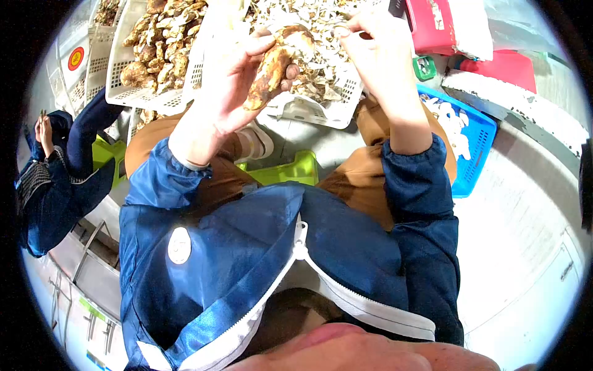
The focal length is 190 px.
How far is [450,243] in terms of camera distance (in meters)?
0.206

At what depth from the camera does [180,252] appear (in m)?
0.121

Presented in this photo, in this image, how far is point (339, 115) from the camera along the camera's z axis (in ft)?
1.310

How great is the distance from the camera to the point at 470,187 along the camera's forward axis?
69.4cm

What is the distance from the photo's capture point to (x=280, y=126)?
736 millimetres

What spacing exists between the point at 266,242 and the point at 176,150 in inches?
6.43

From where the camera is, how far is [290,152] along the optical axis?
2.680 ft

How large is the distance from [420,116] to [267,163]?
0.754 meters

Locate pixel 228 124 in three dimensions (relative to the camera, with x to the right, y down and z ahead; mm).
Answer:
(-91, -72, 198)

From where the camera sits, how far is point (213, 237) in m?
0.127

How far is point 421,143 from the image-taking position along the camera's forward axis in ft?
0.643

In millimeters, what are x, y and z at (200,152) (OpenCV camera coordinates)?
(-128, -41, 200)

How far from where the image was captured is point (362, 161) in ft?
1.294

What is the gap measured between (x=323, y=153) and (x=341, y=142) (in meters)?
0.095

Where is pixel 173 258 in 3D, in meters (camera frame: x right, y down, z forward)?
(-0.110, 0.059, 0.119)
